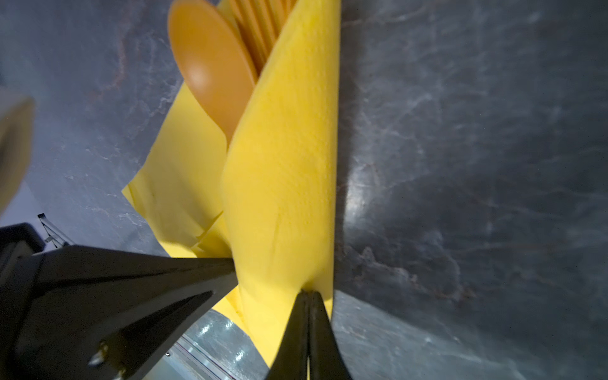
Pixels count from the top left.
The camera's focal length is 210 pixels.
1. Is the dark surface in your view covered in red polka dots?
No, it has pale, marble-like veins
2. How far is the spot at column 389, row 275 to the spoon bowl @ column 210, row 63?
approximately 0.100 metres
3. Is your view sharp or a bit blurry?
A bit blurry
4. The spoon bowl @ column 210, row 63 — depth?
approximately 0.075 metres
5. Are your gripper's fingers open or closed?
Open
6. depth from camera for the spot at column 389, row 275
approximately 0.086 metres
7. Give me the depth of the spot at column 358, row 24.
approximately 0.061 metres
